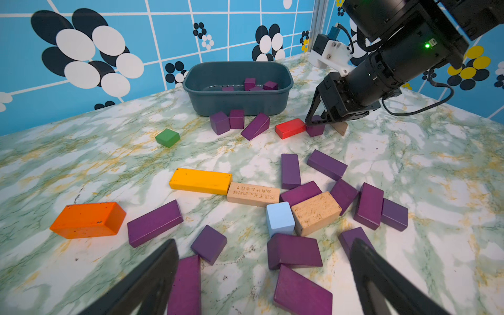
For the light-blue cube at [281, 222] to get to the long purple bar at [163, 218], it must be dragged across the image to the left.
To place the light-blue cube at [281, 222] at the orange block at [90, 220], the robot would have to move it horizontally to the left in the image.
Horizontally in the image, the yellow bar at [197, 180] is, relative to the light-blue cube at [281, 222], to the left.
